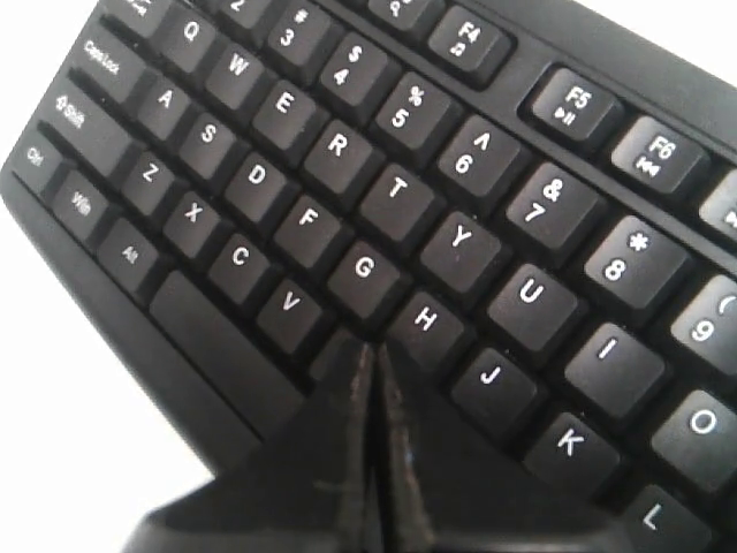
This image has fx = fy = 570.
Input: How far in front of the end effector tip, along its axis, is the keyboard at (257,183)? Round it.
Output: About 4cm.
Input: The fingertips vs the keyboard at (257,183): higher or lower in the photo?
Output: Lower.
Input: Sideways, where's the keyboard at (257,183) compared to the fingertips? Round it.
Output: 3cm left.
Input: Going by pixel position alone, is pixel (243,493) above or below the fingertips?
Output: Below.
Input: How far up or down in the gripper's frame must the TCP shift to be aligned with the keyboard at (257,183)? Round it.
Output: 4cm up.
